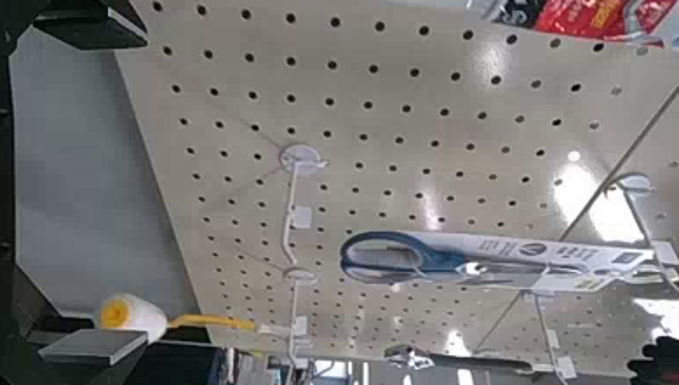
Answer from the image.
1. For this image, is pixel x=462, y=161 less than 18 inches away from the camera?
Yes.
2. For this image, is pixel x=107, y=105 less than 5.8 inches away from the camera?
No.
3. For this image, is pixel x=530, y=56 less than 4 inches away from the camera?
No.
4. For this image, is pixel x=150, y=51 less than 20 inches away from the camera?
Yes.
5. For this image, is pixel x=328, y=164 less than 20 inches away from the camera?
Yes.
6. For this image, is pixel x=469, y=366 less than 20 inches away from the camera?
Yes.
